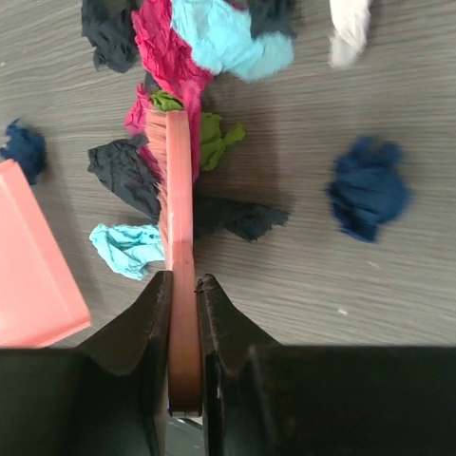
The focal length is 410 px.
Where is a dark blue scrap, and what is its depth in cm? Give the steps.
Position in the image: (369, 192)
Opposite edges: (353, 236), (385, 143)
Span in pixels = √((385 - 353)² + (236 - 143)²) = 98 px
Physical span ≈ 4.5 cm
Distance from the camera = focal length · physical span / span in pixels = 410 · 4.5 / 98 = 18.8 cm
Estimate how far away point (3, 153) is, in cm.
34.2
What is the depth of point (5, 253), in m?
0.31
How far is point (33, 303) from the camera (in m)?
0.33
